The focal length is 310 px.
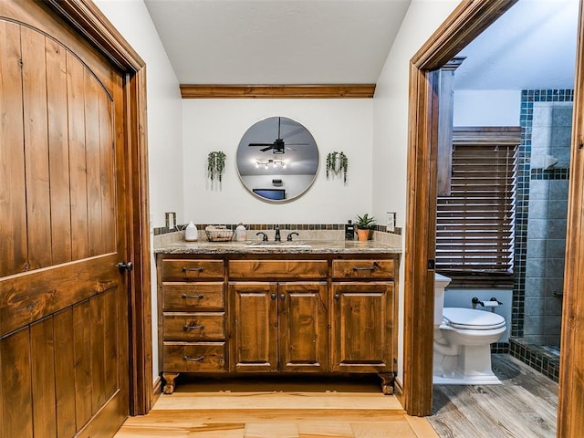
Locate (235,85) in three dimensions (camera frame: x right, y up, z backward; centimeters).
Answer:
(-47, 111, -257)

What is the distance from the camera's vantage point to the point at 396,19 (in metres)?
1.95

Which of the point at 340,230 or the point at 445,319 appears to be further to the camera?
the point at 340,230

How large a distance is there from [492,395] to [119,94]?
2868mm

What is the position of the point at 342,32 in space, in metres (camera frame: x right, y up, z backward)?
(0.34, 1.24, -2.05)

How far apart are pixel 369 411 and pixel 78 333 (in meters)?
1.61

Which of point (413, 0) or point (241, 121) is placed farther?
point (241, 121)

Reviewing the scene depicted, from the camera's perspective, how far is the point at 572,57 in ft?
6.95

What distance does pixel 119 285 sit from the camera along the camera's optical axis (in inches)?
66.2

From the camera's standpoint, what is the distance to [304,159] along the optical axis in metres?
2.67

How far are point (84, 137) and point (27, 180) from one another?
1.24 feet

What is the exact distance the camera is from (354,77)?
2.49 metres

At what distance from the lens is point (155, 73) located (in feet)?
6.50

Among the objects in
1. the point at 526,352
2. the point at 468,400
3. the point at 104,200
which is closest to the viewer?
the point at 104,200

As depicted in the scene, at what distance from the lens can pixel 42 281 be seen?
116cm

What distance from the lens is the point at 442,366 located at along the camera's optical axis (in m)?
2.22

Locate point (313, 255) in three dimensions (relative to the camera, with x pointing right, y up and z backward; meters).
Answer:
(0.14, -0.23, -2.00)

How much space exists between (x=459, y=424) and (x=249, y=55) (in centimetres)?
267

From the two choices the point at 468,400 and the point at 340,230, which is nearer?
the point at 468,400

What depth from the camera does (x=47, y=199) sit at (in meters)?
1.19

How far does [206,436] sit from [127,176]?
4.78ft

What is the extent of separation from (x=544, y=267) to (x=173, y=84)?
3.36m

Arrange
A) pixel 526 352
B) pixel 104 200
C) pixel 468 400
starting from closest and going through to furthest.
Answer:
pixel 104 200
pixel 468 400
pixel 526 352
